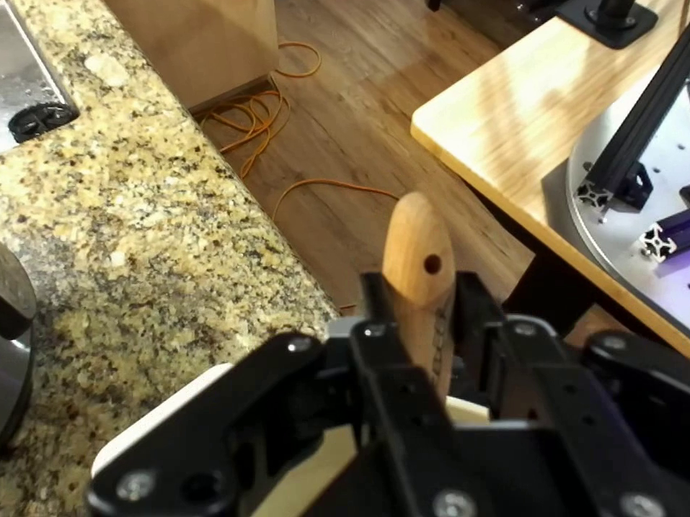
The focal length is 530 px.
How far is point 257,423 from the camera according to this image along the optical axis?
9.9 cm

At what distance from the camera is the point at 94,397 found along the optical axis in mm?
397

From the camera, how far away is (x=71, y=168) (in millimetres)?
504

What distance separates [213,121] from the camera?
1701mm

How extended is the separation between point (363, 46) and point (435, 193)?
69.5 cm

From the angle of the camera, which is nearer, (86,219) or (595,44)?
(86,219)

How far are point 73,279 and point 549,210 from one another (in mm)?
410

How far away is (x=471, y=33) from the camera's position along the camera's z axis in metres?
1.972

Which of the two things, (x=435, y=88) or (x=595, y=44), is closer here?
(x=595, y=44)

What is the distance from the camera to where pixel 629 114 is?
473mm

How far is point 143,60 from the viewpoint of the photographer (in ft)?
1.920

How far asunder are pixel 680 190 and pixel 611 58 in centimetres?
17.9

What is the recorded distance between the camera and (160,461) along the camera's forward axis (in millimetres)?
85

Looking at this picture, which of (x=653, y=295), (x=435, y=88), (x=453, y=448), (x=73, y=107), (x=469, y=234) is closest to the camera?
(x=453, y=448)

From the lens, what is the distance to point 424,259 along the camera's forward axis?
16.5cm

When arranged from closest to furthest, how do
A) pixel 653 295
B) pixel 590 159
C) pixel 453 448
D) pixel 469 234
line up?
1. pixel 453 448
2. pixel 653 295
3. pixel 590 159
4. pixel 469 234

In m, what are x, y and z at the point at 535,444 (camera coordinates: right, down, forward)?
(0.033, 0.032, 0.093)

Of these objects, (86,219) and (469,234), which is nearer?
(86,219)

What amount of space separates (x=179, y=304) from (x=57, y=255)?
123 millimetres

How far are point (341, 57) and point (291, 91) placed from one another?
247 mm

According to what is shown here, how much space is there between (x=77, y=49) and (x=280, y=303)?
0.401 meters

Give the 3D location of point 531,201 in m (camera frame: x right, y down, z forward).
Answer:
(0.160, -0.049, 0.460)

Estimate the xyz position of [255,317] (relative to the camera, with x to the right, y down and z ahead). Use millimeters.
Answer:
(-74, 48, 433)
